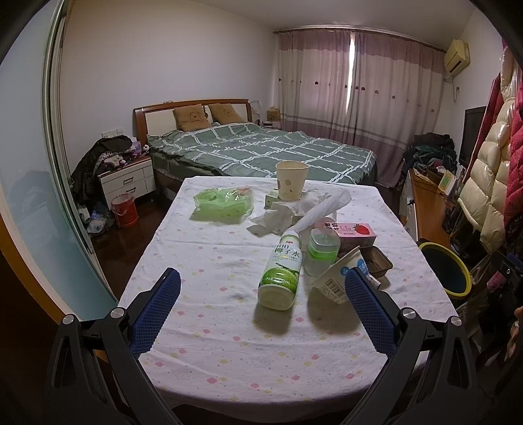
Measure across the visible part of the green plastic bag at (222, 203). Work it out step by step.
Actual size ≈ 14.4 cm
Opposite edges: (195, 204), (253, 202)
Size in pixels = √((253 − 195)² + (204 − 202)²) = 58 px
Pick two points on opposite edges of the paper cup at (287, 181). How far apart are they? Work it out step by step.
Actual size ≈ 6.6 cm
Opposite edges: (277, 181), (304, 181)
Size in pixels = 304 − 277 = 27 px
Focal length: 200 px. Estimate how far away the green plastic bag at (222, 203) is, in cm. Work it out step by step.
Distance from the camera = focal length × actual size ÷ size in pixels = 200 × 14.4 ÷ 58 = 49.7 cm
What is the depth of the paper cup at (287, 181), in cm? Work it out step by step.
Distance from the camera = focal length × actual size ÷ size in pixels = 200 × 6.6 ÷ 27 = 48.9 cm
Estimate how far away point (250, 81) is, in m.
2.88
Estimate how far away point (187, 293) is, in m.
0.28
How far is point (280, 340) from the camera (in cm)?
22.7
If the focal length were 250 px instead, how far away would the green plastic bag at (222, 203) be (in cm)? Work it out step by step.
Distance from the camera = focal length × actual size ÷ size in pixels = 250 × 14.4 ÷ 58 = 62.1 cm
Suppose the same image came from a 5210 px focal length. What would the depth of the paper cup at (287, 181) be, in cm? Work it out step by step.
Distance from the camera = focal length × actual size ÷ size in pixels = 5210 × 6.6 ÷ 27 = 1273.6 cm
